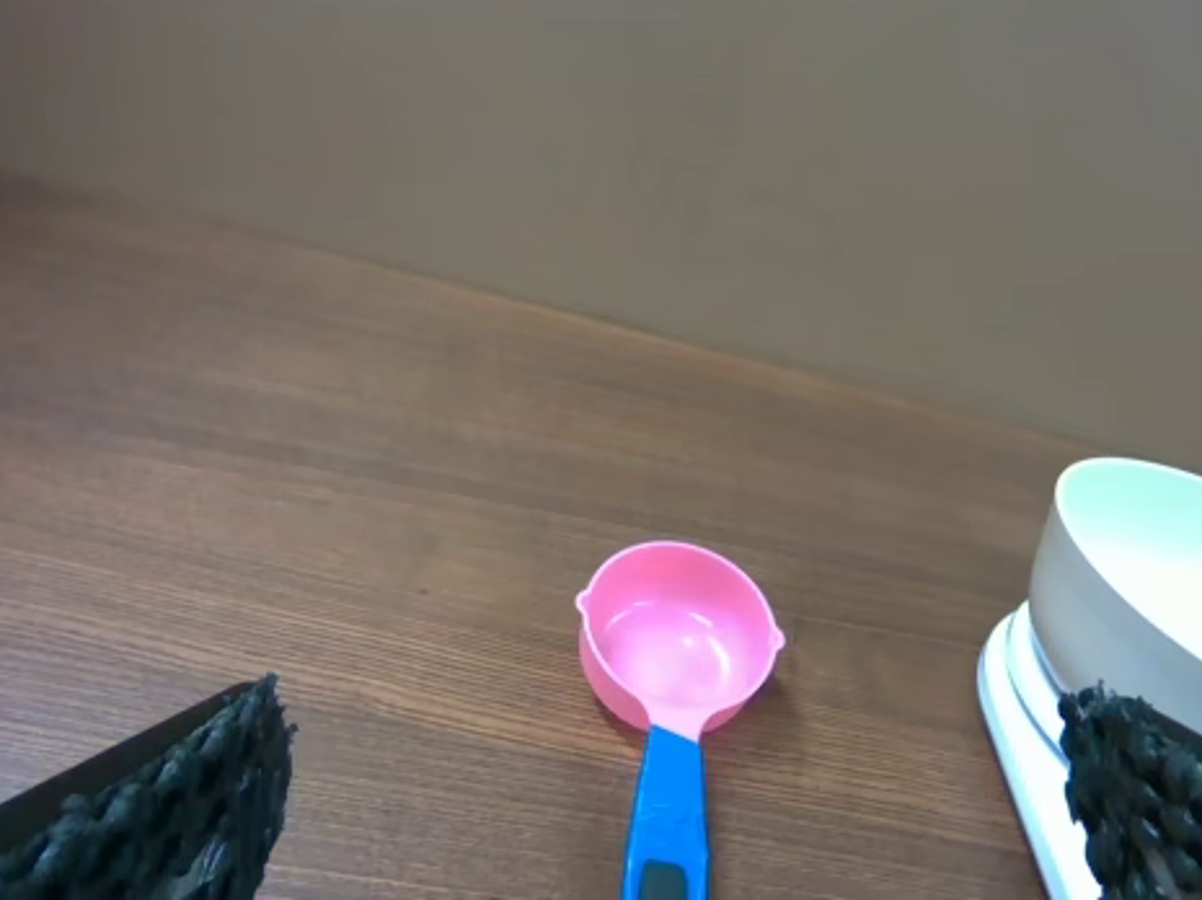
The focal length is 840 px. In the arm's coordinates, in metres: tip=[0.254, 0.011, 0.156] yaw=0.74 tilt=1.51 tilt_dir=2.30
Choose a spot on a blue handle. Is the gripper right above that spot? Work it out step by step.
Blue handle: at (670, 808)
Where the gripper would land: below the image
Gap right in the image ≈ 0.029 m
Gap up in the image ≈ 0.100 m
Image right, in the arm's axes = (cos(yaw), sin(yaw)) = (cos(0.74), sin(0.74)) = (0.738, 0.674)
Image up, in the arm's axes = (-sin(yaw), cos(yaw)) = (-0.674, 0.738)
Move = gap right · image right + gap up · image up = 0.029 · (0.738, 0.674) + 0.100 · (-0.674, 0.738) = (-0.046, 0.093) m
Target = tip + move = (0.254, 0.011) + (-0.046, 0.093) = (0.208, 0.104) m
Length of the move = √((-0.046)² + 0.093²) = 0.104 m
Lined up (within 0.02 m)? 0.104 ≥ 0.02, so no
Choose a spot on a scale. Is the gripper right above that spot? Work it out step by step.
Scale: at (1019, 691)
Where the gripper would land: below the image
Gap right in the image ≈ 0.169 m
Gap up in the image ≈ 0.176 m
Image right, in the arm's axes = (cos(yaw), sin(yaw)) = (cos(0.74), sin(0.74)) = (0.738, 0.674)
Image up, in the arm's axes = (-sin(yaw), cos(yaw)) = (-0.674, 0.738)
Move = gap right · image right + gap up · image up = 0.169 · (0.738, 0.674) + 0.176 · (-0.674, 0.738) = (0.006, 0.244) m
Target = tip + move = (0.254, 0.011) + (0.006, 0.244) = (0.260, 0.255) m
Length of the move = √(0.006² + 0.244²) = 0.244 m
Lined up (within 0.02 m)? 0.244 ≥ 0.02, so no
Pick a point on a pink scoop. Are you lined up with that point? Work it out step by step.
Pink scoop: at (681, 637)
Where the gripper would land: below the image
Gap right in the image ≈ 0.033 m
Gap up in the image ≈ 0.186 m
Image right, in the arm's axes = (cos(yaw), sin(yaw)) = (cos(0.74), sin(0.74)) = (0.738, 0.674)
Image up, in the arm's axes = (-sin(yaw), cos(yaw)) = (-0.674, 0.738)
Move = gap right · image right + gap up · image up = 0.033 · (0.738, 0.674) + 0.186 · (-0.674, 0.738) = (-0.101, 0.160) m
Target = tip + move = (0.254, 0.011) + (-0.101, 0.160) = (0.153, 0.171) m
Length of the move = √((-0.101)² + 0.160²) = 0.189 m
Lined up (within 0.02 m)? 0.189 ≥ 0.02, so no
